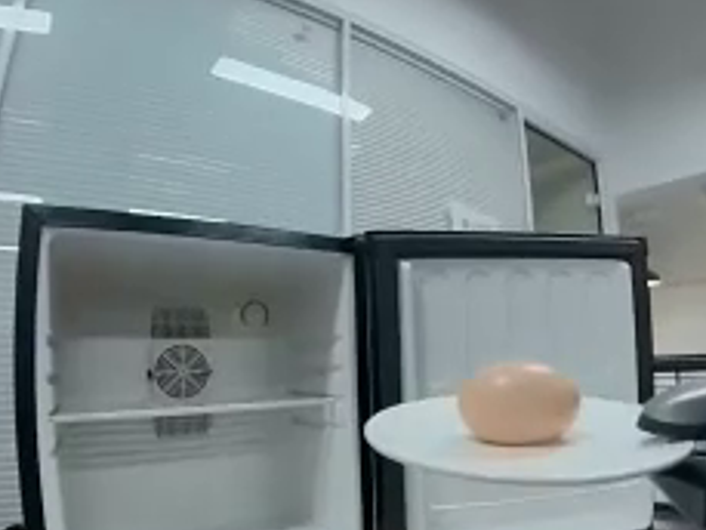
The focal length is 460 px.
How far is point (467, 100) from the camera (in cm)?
206.3
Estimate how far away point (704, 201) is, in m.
2.801
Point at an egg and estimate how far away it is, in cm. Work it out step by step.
Position in the image: (522, 402)
Edges: (457, 405), (581, 405)
Span in pixels = 581 - 457 = 124 px
Real span: about 5.8 cm
Distance = focal length * real span / span in pixels = 460 * 5.8 / 124 = 21.5 cm
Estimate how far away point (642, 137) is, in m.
2.733
